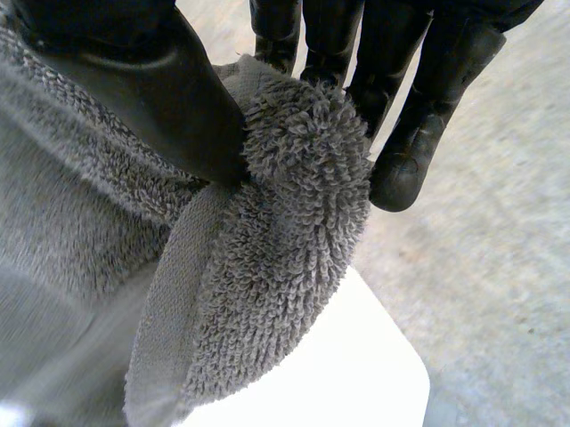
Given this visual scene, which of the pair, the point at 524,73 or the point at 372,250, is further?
the point at 372,250

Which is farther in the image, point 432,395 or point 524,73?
point 432,395

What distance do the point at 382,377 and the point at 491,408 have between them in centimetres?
26.4

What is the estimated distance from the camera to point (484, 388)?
0.668m

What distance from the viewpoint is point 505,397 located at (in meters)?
0.652

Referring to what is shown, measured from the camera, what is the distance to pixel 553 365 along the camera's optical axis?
1.978 feet

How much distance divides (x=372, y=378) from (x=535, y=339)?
30.1cm

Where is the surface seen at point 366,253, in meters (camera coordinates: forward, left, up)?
(0.734, -0.177, -0.091)

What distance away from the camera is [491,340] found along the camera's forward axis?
0.645m

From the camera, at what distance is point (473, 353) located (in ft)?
2.183

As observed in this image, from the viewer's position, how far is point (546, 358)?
1.988 feet

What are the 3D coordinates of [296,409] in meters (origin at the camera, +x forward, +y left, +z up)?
(0.426, -0.017, -0.243)

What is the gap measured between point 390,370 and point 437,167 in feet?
1.229

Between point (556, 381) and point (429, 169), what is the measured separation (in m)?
0.428

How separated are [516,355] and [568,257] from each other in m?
0.202

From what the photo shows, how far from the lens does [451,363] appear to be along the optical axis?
27.14 inches

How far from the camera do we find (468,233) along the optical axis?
630 mm

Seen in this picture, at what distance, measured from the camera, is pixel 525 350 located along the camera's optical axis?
2.034 ft

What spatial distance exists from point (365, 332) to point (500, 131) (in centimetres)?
41.6

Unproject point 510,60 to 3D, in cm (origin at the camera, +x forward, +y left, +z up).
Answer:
(55.2, -36.4, 24.0)
